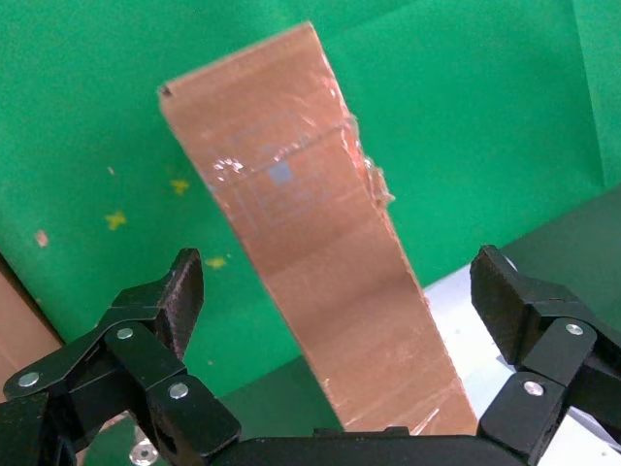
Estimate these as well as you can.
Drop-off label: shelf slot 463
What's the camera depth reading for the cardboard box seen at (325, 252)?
Roughly 14.3 cm.

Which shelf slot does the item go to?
It goes to shelf slot 463.

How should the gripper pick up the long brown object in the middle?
Close the jaws evenly on its two long sides with light force so the cardboard doesn't crush.

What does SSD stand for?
Solid-state drive

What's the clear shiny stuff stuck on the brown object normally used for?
It looks like clear packing tape, which is normally used to seal packages shut.

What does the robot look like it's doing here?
It seems to be lining up its open gripper over a cardboard box to pick it up.

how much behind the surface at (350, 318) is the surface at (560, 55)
Roughly 25.3 cm.

